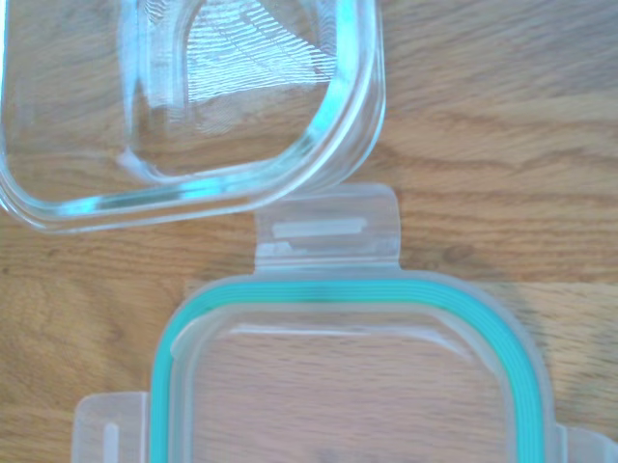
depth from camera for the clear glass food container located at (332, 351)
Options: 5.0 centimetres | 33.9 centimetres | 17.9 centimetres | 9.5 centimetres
17.9 centimetres
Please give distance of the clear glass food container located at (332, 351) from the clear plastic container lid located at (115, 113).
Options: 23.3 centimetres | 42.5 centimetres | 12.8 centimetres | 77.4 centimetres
12.8 centimetres
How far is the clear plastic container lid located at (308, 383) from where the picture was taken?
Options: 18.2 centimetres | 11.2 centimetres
18.2 centimetres
